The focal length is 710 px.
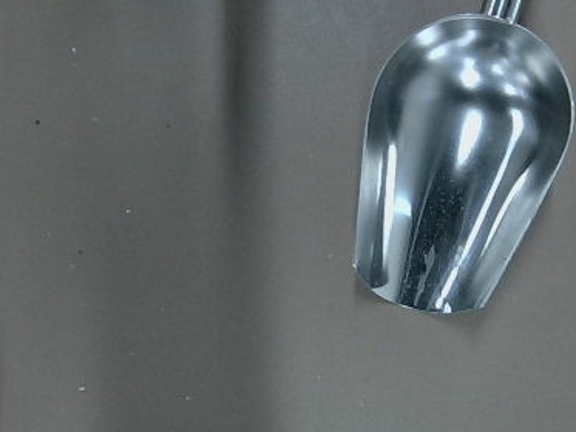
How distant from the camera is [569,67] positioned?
373mm

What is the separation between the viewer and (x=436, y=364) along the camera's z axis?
0.37 metres

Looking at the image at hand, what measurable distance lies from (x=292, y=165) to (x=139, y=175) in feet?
0.27

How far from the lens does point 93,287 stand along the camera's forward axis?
0.39m

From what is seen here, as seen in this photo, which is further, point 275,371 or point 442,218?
point 275,371

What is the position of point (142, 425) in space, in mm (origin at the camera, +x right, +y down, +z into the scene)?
(-76, 110, 380)

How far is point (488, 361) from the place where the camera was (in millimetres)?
366

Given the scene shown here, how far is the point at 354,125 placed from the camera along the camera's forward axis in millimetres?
382

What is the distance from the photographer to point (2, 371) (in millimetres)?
389

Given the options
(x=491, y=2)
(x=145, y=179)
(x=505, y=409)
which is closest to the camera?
(x=491, y=2)

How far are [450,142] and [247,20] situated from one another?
0.13m

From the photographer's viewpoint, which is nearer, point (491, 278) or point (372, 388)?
point (491, 278)

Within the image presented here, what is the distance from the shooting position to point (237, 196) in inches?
15.15

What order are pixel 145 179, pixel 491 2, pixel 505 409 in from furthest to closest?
pixel 145 179
pixel 505 409
pixel 491 2

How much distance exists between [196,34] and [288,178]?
0.09m

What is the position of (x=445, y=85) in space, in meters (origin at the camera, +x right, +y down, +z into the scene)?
(0.077, -0.064, 0.348)

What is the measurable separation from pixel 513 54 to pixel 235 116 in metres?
0.15

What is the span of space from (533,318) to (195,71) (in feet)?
0.73

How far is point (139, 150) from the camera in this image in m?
0.39

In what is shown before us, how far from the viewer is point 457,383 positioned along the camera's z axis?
0.37 m

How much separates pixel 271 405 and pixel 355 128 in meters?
0.15

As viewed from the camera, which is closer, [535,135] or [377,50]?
[535,135]

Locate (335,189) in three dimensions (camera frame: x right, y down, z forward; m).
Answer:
(0.026, -0.014, 0.381)
